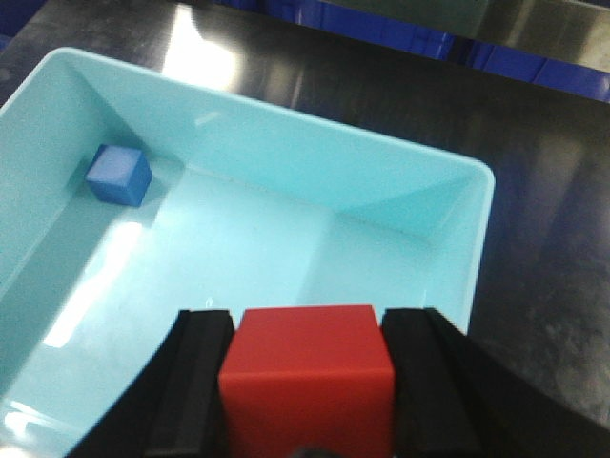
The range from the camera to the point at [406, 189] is 0.345 m.
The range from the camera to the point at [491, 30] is 0.425 m.
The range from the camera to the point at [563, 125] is 0.466 m.
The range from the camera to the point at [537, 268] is 0.390 m.
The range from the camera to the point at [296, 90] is 0.474 m.
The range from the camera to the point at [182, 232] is 0.384 m.
